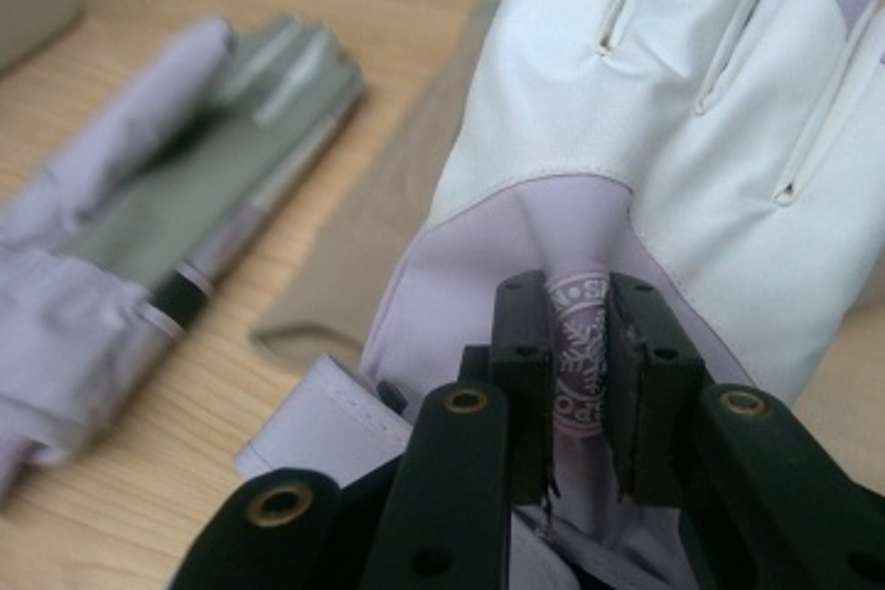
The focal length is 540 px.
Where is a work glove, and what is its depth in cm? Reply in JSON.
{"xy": [136, 217], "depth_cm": 22.0}
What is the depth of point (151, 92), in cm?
22.1
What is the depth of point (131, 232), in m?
0.214
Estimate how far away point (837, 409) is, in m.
0.180
